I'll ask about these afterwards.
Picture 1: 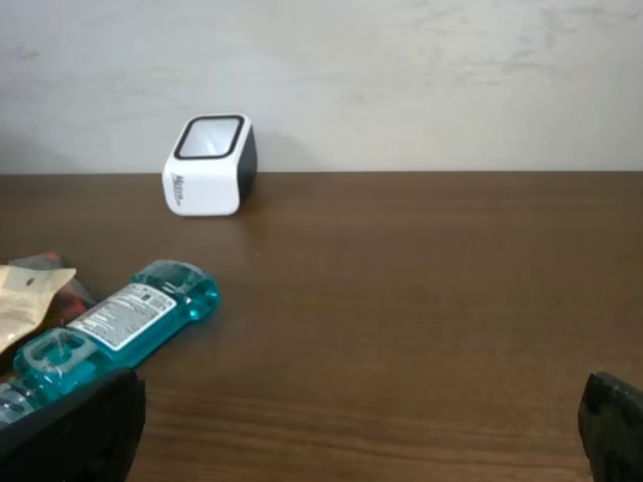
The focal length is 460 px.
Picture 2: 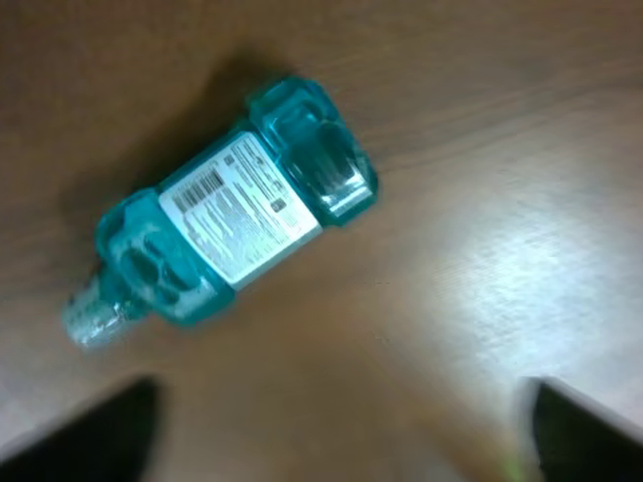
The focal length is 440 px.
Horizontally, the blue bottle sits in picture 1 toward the left.
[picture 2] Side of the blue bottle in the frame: left.
